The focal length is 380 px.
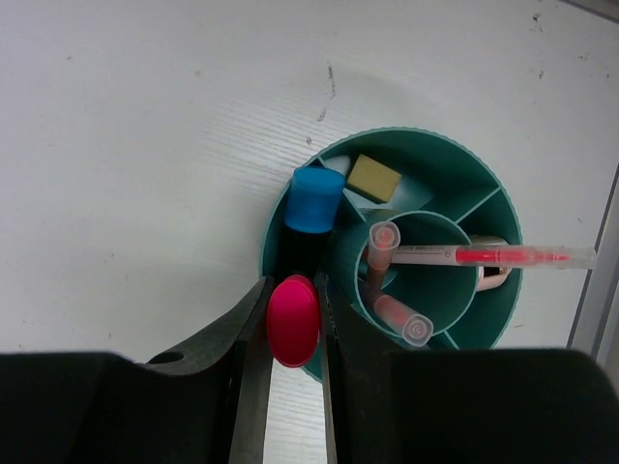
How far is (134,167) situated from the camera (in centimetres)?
27.0

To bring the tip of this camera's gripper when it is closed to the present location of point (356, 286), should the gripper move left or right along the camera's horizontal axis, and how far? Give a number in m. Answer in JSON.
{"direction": "right", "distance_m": 0.026}

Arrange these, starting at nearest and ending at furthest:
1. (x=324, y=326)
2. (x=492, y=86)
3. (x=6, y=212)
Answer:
(x=324, y=326)
(x=6, y=212)
(x=492, y=86)

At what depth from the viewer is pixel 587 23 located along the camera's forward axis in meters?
0.32

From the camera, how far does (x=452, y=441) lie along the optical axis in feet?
0.10

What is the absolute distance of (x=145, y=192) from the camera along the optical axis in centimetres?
27.2

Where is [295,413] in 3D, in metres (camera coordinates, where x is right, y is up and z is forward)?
(-0.013, -0.140, 0.298)

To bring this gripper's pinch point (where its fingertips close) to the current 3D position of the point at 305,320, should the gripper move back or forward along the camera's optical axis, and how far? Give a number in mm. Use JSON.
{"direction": "back", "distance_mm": 27}

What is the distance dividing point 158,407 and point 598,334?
41.7cm

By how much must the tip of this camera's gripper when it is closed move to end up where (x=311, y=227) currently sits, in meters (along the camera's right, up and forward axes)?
(0.005, 0.023, 0.048)

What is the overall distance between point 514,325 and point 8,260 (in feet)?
1.28

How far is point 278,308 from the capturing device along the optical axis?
0.402 feet

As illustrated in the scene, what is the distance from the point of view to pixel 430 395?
0.03 m

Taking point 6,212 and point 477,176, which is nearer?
point 477,176

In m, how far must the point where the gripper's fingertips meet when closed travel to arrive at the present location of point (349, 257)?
0.04

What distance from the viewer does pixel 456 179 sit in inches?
9.26

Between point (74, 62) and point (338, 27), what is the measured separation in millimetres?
188

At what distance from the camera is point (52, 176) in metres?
0.26

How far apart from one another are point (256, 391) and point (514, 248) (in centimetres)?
12.0

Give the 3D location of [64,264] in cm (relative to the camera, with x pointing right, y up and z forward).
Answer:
(-17.4, -2.1, 26.7)

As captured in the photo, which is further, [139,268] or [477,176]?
[139,268]

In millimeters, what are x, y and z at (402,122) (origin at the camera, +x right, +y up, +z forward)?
(71, 88, 297)

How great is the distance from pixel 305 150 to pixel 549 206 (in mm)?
213

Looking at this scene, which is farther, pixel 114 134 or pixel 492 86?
pixel 492 86

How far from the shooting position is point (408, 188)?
0.923 feet

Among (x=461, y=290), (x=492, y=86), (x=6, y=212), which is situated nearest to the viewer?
(x=461, y=290)

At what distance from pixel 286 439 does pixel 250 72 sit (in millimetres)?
281
